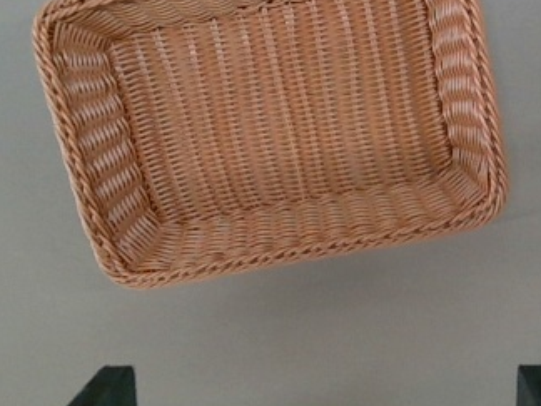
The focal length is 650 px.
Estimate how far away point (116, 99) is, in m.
0.555
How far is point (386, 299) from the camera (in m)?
0.594
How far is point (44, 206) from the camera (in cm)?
57.3
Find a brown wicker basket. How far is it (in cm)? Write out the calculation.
Pixel: (266, 114)
Edges: (61, 152), (490, 66)
Span in pixels = √((490 - 61)² + (152 - 66)²) = 438 px
Actual span ≈ 34.2 cm
Depth = focal length · actual span / span in pixels = 650 · 34.2 / 438 = 50.8 cm
